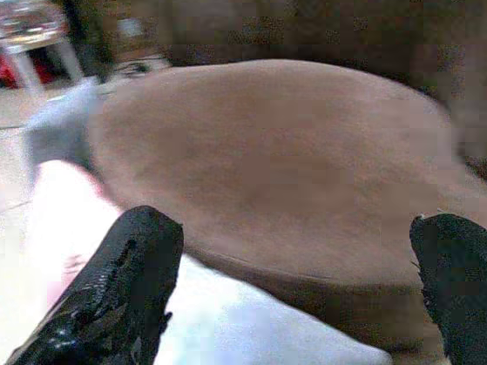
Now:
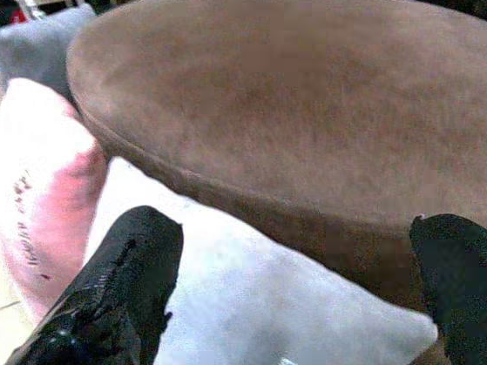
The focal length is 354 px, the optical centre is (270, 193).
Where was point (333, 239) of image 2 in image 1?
[317, 296]
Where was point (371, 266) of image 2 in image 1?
[345, 311]
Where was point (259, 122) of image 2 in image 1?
[261, 216]
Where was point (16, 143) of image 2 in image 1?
[64, 226]
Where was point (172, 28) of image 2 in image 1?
[181, 124]
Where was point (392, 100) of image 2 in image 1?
[352, 192]
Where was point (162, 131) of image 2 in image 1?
[191, 224]
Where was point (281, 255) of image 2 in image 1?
[284, 312]
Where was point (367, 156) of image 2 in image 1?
[336, 239]
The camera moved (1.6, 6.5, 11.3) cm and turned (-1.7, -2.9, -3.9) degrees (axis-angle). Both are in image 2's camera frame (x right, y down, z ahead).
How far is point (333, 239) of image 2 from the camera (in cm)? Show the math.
In image 1: (317, 296)
Lens distortion: small
Corrected for the turn = (317, 296) rotated by (1.7, 2.9, 3.9) degrees = (328, 289)
Disparity in y = 289 - 239 = 50 px
Pixels from centre = 289 - 193 = 96 px
Depth = (focal length * move down - pixels from centre * move ahead) / disparity = (354 * 6.5 - 96 * 11.3) / 50 = (2301 - 1084.8) / 50 = 1216.2 / 50 = 24.3 cm
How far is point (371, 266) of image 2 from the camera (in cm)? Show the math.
In image 1: (345, 311)
Lens distortion: small
Corrected for the turn = (345, 311) rotated by (1.7, 2.9, 3.9) degrees = (355, 306)
Disparity in y = 306 - 266 = 40 px
Pixels from centre = 306 - 193 = 113 px
Depth = (focal length * move down - pixels from centre * move ahead) / disparity = (354 * 6.5 - 113 * 11.3) / 40 = (2301 - 1276.9) / 40 = 1024.1 / 40 = 25.6 cm
